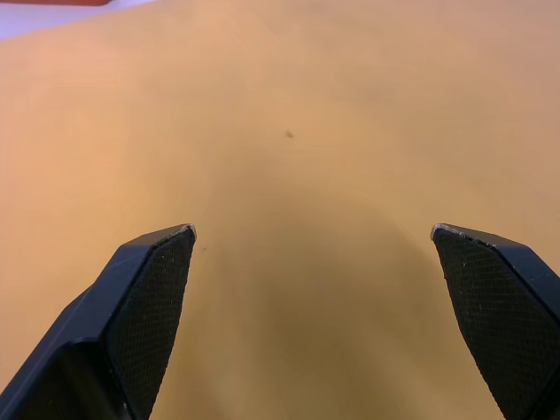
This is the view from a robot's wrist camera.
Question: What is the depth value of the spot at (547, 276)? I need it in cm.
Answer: Maybe 6.6 centimeters.

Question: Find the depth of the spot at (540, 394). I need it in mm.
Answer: The depth is 62 millimeters.

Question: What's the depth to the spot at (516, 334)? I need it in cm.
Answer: Roughly 6.7 centimeters.

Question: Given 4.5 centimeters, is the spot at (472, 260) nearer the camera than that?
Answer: no

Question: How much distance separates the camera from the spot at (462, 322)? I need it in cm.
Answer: About 8.8 centimeters.

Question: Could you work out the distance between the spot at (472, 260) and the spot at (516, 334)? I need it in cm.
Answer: approx 2.0 centimeters

